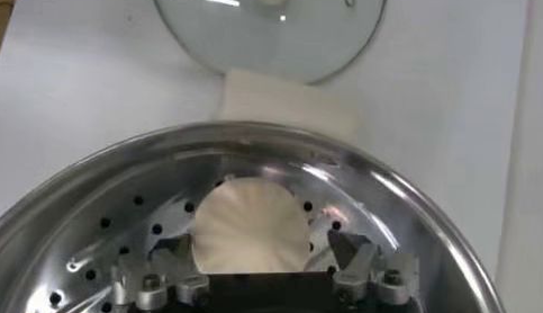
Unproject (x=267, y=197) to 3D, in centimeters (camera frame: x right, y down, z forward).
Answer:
(-0.3, 2.6, 23.7)

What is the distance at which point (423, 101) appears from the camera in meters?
0.463

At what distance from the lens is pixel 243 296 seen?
0.497 feet

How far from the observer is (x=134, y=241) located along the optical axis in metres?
0.256

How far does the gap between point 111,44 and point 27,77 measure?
3.66 inches

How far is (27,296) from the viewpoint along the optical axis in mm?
221

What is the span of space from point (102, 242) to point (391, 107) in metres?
0.352

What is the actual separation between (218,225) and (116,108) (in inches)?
8.93

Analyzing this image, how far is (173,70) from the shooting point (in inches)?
15.97

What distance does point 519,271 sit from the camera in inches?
17.58

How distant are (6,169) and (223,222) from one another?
272 millimetres

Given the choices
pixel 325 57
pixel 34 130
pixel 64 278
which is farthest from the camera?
pixel 325 57

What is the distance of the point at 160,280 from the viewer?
0.495ft

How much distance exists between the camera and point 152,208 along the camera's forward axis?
25.8cm

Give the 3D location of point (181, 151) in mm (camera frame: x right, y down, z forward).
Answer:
(-63, -3, 254)

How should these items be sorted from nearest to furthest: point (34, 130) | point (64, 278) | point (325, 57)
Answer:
point (64, 278) → point (34, 130) → point (325, 57)

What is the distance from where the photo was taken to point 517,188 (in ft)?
1.550

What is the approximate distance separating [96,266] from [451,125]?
0.422 m

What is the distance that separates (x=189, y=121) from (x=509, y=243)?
40.8cm

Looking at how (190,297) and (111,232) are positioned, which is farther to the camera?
(111,232)

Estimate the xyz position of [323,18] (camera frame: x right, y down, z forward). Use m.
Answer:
(0.061, -0.163, 0.445)

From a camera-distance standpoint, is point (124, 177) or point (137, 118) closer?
point (124, 177)

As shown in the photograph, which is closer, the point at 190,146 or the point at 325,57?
the point at 190,146
